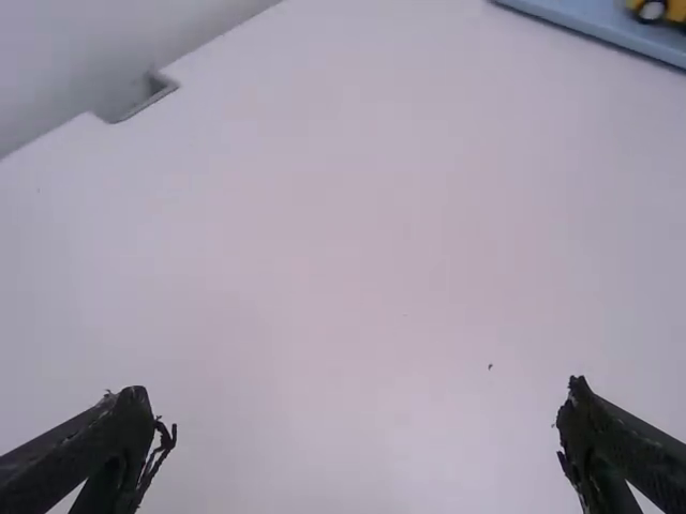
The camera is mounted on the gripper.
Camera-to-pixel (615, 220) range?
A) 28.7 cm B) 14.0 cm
A) 28.7 cm
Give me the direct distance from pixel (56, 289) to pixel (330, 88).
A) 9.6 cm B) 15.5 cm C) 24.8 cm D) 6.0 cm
C) 24.8 cm
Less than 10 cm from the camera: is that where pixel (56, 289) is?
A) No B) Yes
A) No
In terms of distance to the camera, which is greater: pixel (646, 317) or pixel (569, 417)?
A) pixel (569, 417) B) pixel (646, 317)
B) pixel (646, 317)
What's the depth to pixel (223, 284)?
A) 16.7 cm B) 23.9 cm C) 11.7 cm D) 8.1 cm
B) 23.9 cm
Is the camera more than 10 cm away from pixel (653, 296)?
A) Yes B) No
A) Yes
